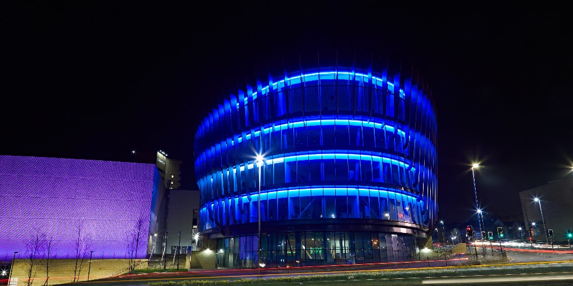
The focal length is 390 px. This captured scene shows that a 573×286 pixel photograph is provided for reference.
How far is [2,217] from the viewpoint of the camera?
5856 cm

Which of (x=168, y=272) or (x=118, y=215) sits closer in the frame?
(x=168, y=272)

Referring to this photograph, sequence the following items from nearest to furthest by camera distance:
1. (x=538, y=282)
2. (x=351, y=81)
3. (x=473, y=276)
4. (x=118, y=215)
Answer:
(x=538, y=282) < (x=473, y=276) < (x=351, y=81) < (x=118, y=215)

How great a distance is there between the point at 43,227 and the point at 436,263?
56926mm

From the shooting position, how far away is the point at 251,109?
176 feet

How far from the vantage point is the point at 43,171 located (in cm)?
6159

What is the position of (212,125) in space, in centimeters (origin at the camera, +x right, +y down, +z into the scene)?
(-1181, -281, 6159)

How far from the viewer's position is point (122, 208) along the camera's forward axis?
63.2 m

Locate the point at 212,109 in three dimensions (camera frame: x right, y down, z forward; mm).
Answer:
(-11653, -5273, 61250)

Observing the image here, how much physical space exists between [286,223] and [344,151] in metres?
11.4

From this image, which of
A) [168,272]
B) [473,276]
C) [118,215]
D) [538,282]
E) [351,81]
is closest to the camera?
[538,282]

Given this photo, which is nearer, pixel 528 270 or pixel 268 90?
pixel 528 270

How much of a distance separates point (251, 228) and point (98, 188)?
29.3 metres

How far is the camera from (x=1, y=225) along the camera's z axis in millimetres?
58219

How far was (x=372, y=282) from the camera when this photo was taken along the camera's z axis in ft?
56.6

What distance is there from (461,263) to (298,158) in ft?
74.0

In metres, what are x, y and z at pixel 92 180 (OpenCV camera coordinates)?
(-31.58, 6.04, 62.81)

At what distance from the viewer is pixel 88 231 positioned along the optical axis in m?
60.4

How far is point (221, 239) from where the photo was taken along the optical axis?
185 feet

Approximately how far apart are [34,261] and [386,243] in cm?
4979

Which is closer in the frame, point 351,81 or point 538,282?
point 538,282

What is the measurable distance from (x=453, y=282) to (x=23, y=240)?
208 feet

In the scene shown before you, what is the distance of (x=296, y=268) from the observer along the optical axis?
105 ft
